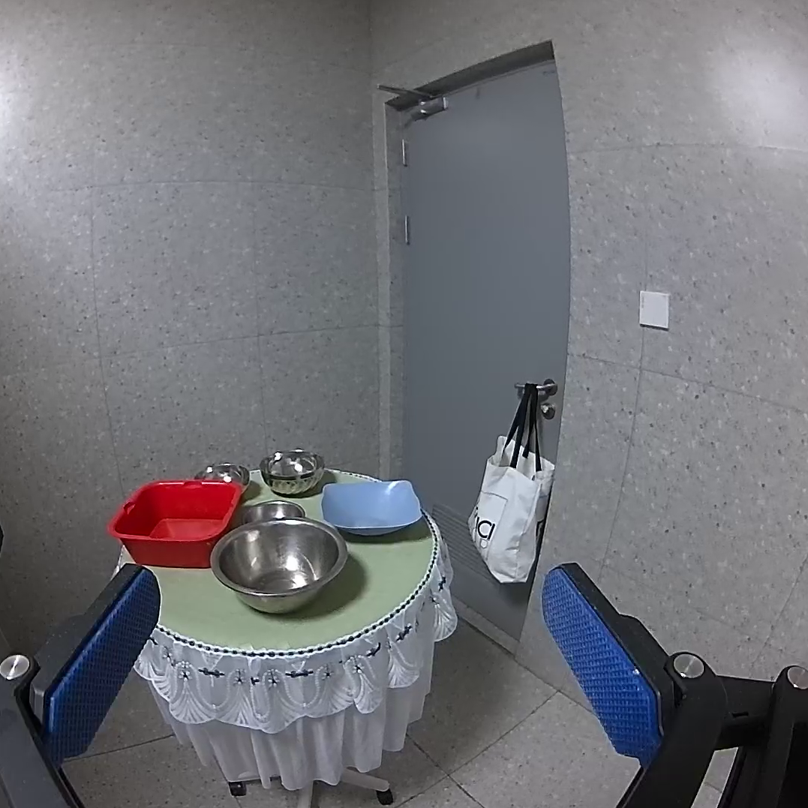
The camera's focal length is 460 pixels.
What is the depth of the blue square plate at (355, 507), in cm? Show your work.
Physical span ≈ 18.5 cm
Edges: (322, 510), (420, 506)
Apparent span = √((420 - 322)² + (510 - 506)²) = 98 px
Distance = focal length · physical span / apparent span = 460 · 18.5 / 98 = 86.8 cm
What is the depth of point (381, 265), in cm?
185.9
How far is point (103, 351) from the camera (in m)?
1.391
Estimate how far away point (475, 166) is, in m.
1.355
